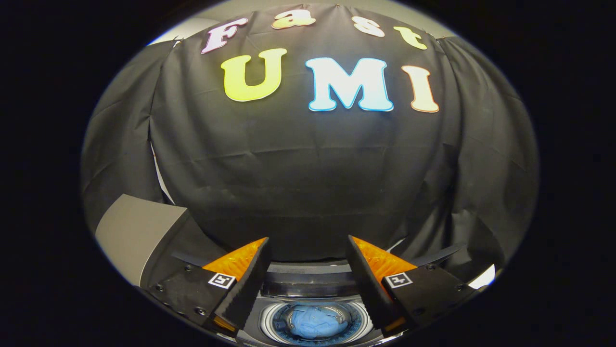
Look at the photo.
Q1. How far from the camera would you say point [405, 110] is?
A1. approx. 53.8 cm

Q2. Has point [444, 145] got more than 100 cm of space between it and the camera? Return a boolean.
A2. false

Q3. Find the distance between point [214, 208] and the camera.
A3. approx. 74.3 cm

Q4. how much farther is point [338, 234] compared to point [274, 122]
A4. approx. 23.7 cm

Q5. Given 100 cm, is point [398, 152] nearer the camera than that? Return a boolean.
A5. true

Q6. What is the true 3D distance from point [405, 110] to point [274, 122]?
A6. approx. 57.9 cm

